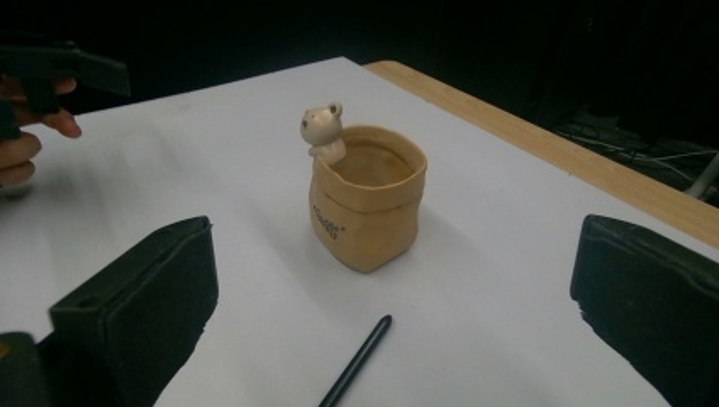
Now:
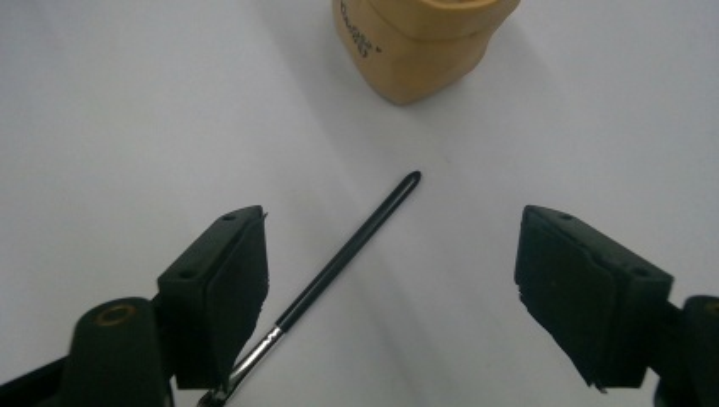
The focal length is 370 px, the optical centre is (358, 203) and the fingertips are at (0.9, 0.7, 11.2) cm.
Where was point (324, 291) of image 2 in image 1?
out of view
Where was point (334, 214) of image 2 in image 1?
[323, 359]
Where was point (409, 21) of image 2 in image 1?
[356, 200]
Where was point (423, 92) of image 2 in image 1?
[381, 258]
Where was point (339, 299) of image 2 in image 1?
out of view
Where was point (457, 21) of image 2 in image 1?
[385, 196]
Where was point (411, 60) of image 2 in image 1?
[365, 230]
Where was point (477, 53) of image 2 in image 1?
[411, 226]
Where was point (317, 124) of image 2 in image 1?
[304, 294]
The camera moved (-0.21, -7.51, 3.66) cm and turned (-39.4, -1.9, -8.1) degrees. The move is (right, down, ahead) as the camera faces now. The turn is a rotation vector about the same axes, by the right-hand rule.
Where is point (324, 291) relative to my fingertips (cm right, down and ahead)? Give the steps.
In image 1: out of view, so can't triangulate
Depth by eye ≈ 18.3 cm
Right of the camera = (x − centre x) × depth ÷ focal length = (324 − 358) × 18.3 ÷ 370 = -1.7 cm
Down from the camera = (y − centre y) × depth ÷ focal length = (291 − 203) × 18.3 ÷ 370 = 4.4 cm
Offset = (right, down, depth) − fingertips = (-1.7, 4.4, 18.3) − (0.9, 0.7, 11.2) = (-2.6, 3.7, 7.1) cm
Between the fingers? no
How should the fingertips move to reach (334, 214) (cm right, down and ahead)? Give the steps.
In image 1: (323, 359)
Lens distortion: small
With the camera's turn undone = (323, 359) rotated by (39.4, 1.9, 8.1) degrees = (334, 88)
Shift in y = 88 − 214 = -126 px
Pixels from centre = 88 − 203 = -115 px
Depth = (focal length × move down − pixels from centre × move ahead) ÷ shift = (370 × (-7.51) − (-115) × 3.66) ÷ (-126) = (-2778.7 − (-420.9)) ÷ (-126) = -2357.8 ÷ (-126) = 18.7 cm
Right of the camera = (x − centre x) × depth ÷ focal length = (334 − 358) × 18.7 ÷ 370 = -1.2 cm
Down from the camera = (y − centre y) × depth ÷ focal length = (214 − 203) × 18.7 ÷ 370 = 0.6 cm
Offset = (right, down, depth) − fingertips = (-1.2, 0.6, 18.7) − (0.9, 0.7, 11.2) = (-2.1, -0.1, 7.5) cm
Between the fingers? no
